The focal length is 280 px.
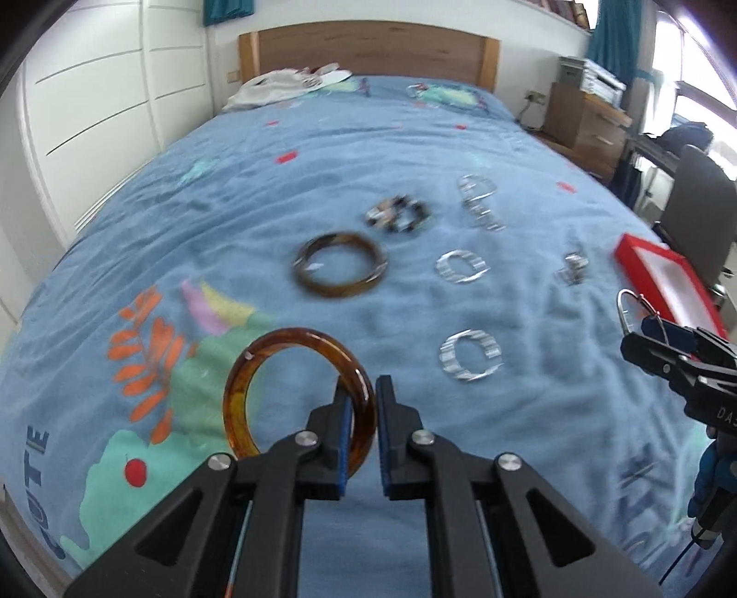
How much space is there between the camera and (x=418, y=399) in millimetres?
169

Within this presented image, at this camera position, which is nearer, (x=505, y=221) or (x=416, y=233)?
(x=416, y=233)

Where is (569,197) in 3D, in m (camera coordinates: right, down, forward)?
(0.380, -0.208, 0.393)

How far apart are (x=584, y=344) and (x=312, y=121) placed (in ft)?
2.48

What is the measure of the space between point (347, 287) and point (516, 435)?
164 mm

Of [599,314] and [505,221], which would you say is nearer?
[599,314]

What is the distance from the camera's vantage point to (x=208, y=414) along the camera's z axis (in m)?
0.16

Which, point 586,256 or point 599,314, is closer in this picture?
point 599,314

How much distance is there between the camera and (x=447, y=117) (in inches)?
29.17

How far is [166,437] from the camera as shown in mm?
145

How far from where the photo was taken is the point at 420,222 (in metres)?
0.28

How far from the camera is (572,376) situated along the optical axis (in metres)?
0.17

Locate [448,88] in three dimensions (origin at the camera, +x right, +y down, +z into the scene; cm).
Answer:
(40.8, -108.2, 102.0)

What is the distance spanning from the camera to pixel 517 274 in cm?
23.7

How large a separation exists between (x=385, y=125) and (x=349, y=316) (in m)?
0.58

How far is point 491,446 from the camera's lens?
0.15m

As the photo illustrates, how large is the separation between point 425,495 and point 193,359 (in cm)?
18.5
